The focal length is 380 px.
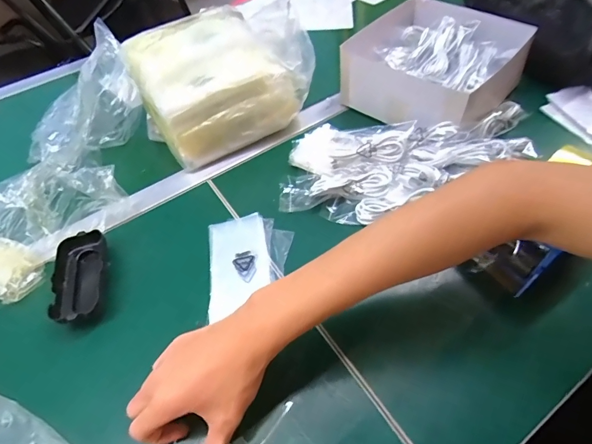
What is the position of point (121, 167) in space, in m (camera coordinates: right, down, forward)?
(-0.281, -0.088, 0.627)

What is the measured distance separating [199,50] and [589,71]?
1.870ft

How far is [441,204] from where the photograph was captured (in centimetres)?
29.5

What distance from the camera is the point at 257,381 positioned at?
12.62 inches

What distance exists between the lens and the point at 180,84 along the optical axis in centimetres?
50.9

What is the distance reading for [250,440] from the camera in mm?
328

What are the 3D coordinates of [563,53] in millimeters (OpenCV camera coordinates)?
(407, -255, 562)

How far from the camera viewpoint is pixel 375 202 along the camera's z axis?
0.462 meters

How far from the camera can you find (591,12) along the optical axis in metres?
0.566

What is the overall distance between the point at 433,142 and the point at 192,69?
1.075 ft

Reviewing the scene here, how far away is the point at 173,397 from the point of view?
0.997ft

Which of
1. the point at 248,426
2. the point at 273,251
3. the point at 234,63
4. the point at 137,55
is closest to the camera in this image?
the point at 248,426

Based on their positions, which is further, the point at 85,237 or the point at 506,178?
the point at 85,237

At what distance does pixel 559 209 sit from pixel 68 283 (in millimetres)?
489

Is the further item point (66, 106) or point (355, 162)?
point (66, 106)

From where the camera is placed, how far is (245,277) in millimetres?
436

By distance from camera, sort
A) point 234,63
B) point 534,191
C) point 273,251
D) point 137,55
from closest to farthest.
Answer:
point 534,191, point 273,251, point 234,63, point 137,55

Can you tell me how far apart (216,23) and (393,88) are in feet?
0.880

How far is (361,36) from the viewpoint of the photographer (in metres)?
0.566

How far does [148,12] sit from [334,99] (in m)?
1.199

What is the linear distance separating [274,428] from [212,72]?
42.1 cm

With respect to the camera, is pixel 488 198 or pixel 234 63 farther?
pixel 234 63

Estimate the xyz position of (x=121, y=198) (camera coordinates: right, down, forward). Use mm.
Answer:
(-225, -31, 504)
